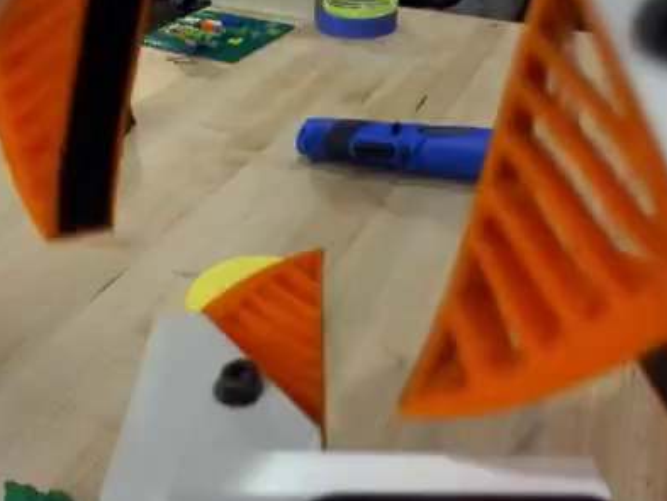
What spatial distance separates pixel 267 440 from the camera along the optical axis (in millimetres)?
106

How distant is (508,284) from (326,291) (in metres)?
0.324

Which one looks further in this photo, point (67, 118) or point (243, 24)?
point (243, 24)

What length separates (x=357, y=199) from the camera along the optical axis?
53.3 centimetres

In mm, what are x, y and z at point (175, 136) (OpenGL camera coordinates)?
(-161, 116, -623)

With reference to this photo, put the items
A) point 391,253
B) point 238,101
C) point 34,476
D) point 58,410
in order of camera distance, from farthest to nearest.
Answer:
point 238,101
point 391,253
point 58,410
point 34,476

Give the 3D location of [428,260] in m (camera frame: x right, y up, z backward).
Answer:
(0.071, -0.008, -0.467)

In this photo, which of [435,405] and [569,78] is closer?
[569,78]

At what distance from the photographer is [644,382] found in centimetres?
37.5

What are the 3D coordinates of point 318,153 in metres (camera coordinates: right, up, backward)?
(-0.014, 0.090, -0.571)

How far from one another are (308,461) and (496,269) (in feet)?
0.163

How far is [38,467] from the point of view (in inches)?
12.70

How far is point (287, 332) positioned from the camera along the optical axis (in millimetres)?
136

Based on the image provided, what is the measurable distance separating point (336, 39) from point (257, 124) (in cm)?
28.1

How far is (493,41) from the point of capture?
2.807 ft

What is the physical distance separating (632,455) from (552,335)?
269mm

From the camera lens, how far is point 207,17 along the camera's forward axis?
0.919 m

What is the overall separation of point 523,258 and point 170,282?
36.1cm

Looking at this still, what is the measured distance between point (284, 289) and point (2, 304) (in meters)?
0.351

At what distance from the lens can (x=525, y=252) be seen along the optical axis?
0.370 ft

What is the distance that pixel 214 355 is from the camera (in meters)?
0.119

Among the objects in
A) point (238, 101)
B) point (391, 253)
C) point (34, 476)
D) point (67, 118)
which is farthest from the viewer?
point (238, 101)

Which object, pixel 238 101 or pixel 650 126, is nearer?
pixel 650 126
